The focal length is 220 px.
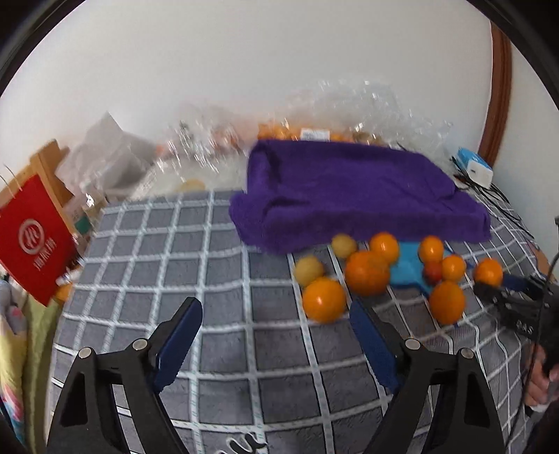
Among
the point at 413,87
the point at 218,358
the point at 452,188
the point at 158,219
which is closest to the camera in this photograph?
the point at 218,358

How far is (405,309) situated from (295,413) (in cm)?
12.4

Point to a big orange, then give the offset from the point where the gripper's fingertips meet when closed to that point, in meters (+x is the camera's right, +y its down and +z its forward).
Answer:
[368,272], offset (0.073, -0.011, 0.027)

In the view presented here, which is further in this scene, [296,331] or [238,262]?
[238,262]

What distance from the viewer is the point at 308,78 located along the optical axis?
1.237 feet

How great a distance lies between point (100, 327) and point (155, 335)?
135mm

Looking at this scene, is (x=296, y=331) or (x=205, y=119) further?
(x=205, y=119)

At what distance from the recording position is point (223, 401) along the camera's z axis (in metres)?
0.109

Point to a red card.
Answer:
(33, 241)

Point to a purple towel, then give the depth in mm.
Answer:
(349, 196), 269 mm

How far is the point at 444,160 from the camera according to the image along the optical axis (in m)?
0.404

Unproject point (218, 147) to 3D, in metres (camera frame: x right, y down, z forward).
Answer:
(-0.094, -0.155, 0.318)

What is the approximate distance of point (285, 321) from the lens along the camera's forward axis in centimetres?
15.6

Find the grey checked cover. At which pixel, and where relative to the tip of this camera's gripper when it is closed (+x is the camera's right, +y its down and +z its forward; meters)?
[196, 251], offset (-0.080, -0.025, 0.075)

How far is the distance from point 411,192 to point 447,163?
0.938 ft

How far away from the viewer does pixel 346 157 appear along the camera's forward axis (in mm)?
343

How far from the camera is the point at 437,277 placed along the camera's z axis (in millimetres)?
165

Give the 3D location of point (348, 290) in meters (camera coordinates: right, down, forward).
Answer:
(0.063, 0.042, 0.177)

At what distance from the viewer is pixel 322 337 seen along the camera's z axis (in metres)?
0.146

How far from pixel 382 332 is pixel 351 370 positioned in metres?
0.075

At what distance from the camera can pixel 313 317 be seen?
0.486ft
